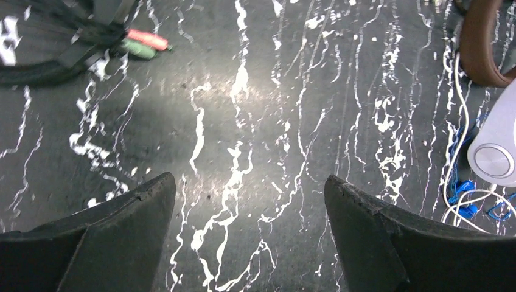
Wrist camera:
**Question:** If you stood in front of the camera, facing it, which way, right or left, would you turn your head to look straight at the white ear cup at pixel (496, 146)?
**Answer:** left

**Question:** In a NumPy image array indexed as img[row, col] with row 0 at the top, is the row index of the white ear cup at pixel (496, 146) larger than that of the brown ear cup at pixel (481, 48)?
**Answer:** yes

